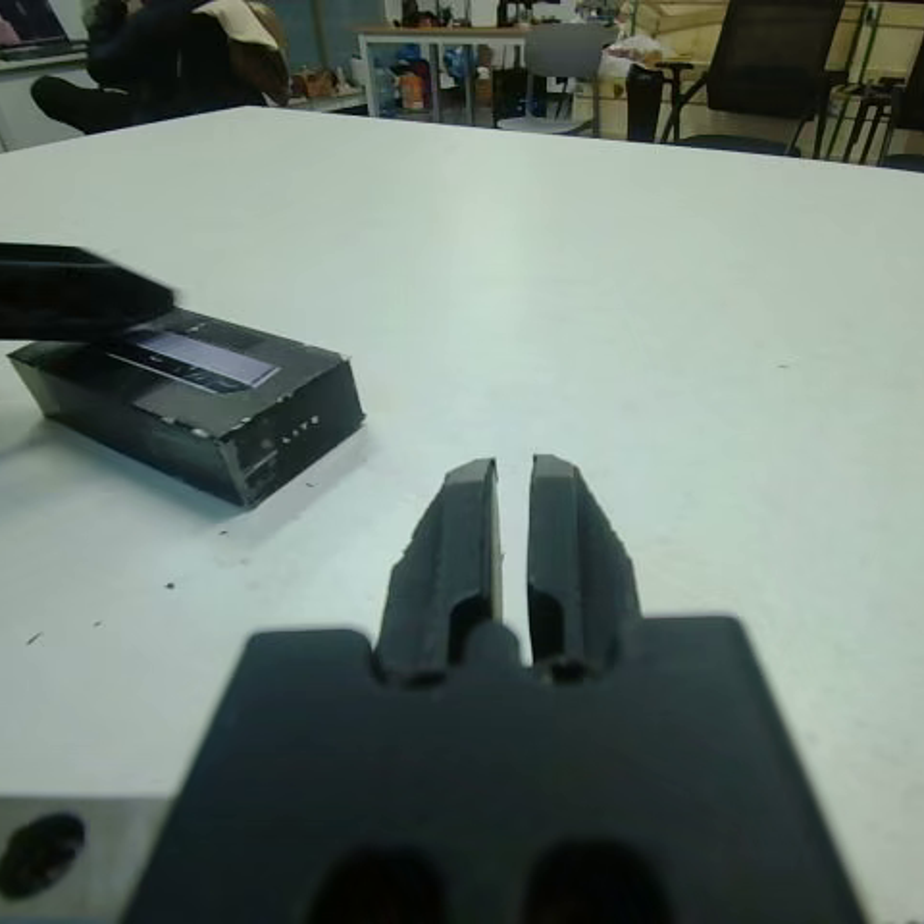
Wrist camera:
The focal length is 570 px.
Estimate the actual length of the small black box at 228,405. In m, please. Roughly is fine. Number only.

0.12

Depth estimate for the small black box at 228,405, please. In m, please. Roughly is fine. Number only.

0.17

